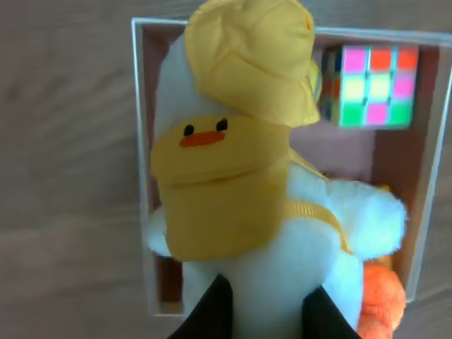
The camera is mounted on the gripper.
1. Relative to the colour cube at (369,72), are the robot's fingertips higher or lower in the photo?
lower
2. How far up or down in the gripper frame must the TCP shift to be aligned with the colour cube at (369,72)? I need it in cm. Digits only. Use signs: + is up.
+4.0
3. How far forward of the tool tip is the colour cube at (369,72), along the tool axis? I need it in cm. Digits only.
15.2
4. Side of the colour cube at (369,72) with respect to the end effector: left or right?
right
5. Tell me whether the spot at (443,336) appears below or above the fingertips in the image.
below
